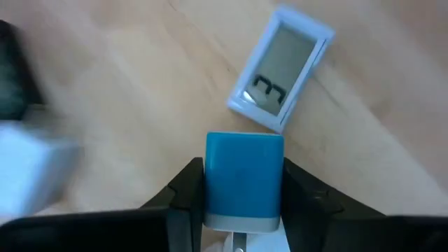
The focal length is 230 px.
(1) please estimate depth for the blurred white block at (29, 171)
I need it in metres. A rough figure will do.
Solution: About 0.12 metres.
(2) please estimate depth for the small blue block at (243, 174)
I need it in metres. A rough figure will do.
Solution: About 0.08 metres.
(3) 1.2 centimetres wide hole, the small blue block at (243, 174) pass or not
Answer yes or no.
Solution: No.
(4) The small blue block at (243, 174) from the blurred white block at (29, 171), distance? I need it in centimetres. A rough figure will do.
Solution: About 12 centimetres.
